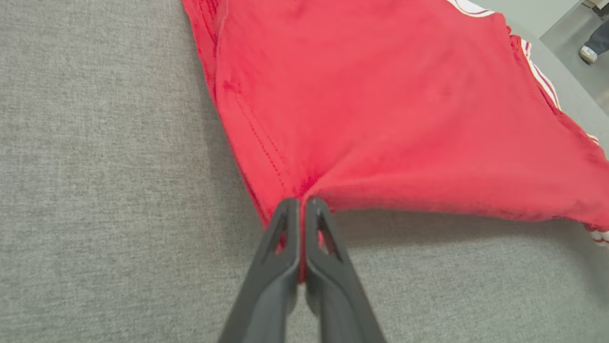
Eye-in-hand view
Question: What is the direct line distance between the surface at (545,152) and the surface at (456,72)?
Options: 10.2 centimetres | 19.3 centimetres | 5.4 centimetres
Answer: 10.2 centimetres

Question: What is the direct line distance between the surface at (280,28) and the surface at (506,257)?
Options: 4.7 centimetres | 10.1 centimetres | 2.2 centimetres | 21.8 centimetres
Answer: 21.8 centimetres

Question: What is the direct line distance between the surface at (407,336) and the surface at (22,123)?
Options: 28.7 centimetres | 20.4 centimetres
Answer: 20.4 centimetres

